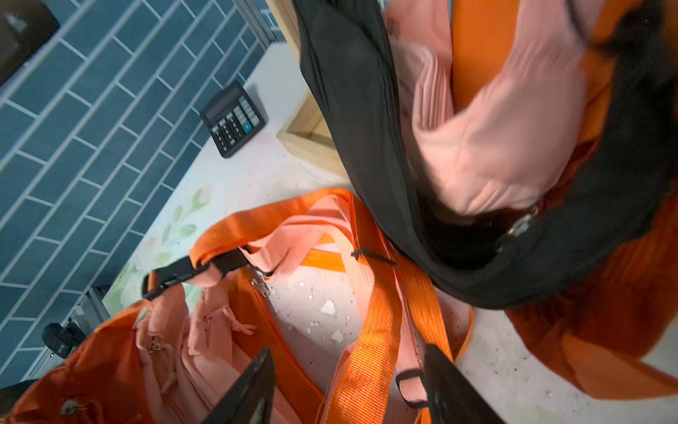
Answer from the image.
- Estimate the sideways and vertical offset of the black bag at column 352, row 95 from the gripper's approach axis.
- right: 0.007 m; up: 0.085 m
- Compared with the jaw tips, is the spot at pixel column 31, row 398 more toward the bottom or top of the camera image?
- bottom
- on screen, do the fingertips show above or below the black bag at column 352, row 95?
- below
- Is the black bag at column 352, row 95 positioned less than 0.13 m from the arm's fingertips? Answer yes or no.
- no
